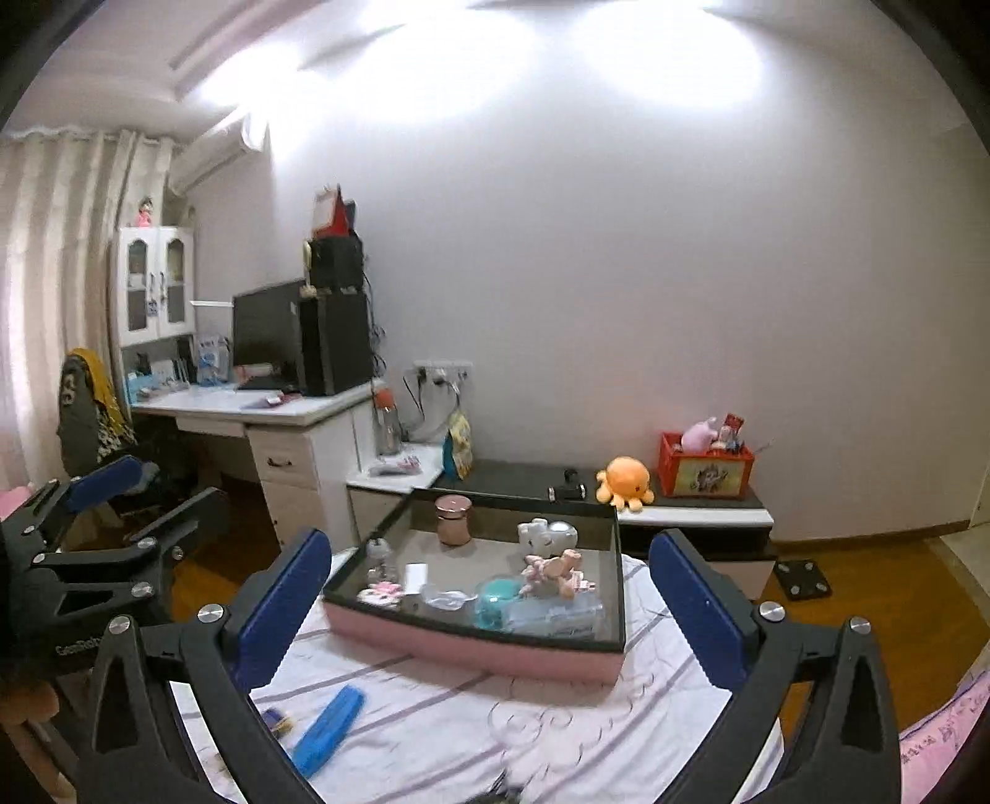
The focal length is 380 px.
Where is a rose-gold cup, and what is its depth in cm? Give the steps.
Position in the image: (453, 519)
Edges: (453, 494), (453, 547)
Size in pixels = 547 - 494 = 53 px
Physical size ~ 6.8 cm
Distance from the camera = focal length * physical size / size in pixels = 380 * 6.8 / 53 = 48.8 cm
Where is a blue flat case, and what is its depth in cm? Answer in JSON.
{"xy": [327, 729], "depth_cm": 20.2}
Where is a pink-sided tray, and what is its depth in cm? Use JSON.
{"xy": [469, 649], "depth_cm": 27.7}
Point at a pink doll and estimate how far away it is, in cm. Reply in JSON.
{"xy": [553, 568], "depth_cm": 29.7}
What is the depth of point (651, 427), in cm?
132.2
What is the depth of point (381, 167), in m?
1.28
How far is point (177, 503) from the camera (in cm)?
137.4
